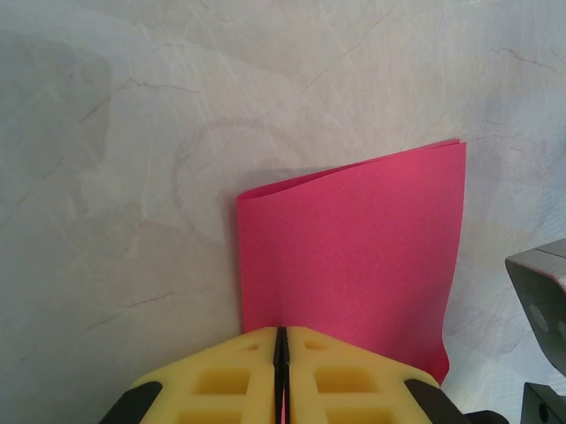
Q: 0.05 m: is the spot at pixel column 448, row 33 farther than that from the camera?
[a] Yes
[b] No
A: [a]
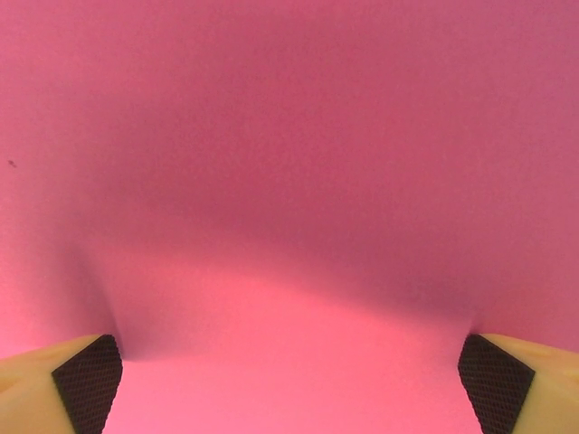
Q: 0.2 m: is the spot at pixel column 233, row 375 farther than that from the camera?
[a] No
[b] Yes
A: [a]
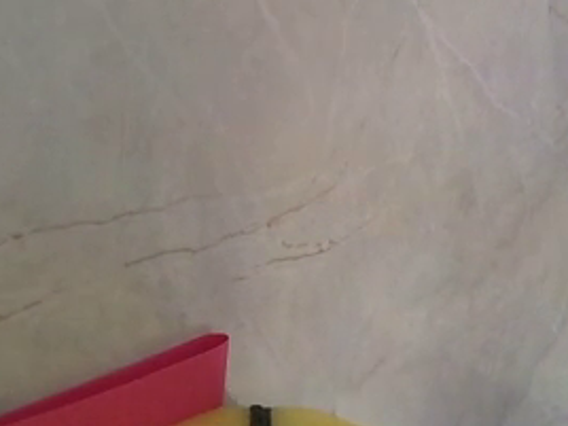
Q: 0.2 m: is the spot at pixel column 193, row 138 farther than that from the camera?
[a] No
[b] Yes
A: [a]
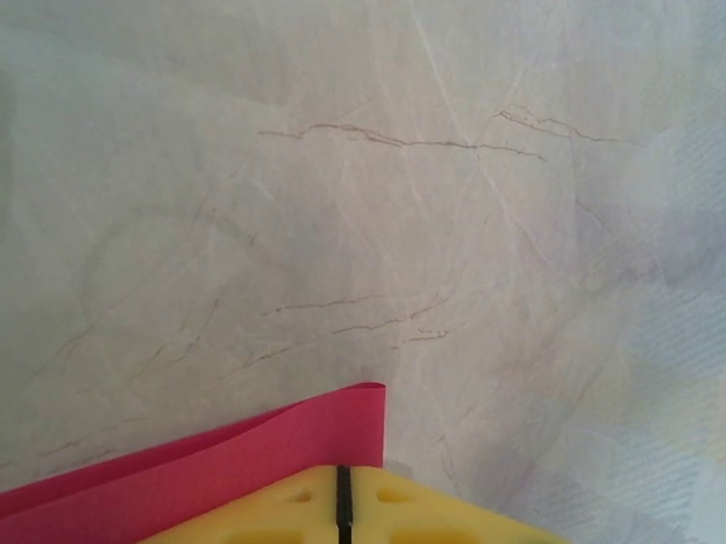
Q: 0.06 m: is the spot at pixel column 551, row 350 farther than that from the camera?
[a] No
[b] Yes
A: [b]
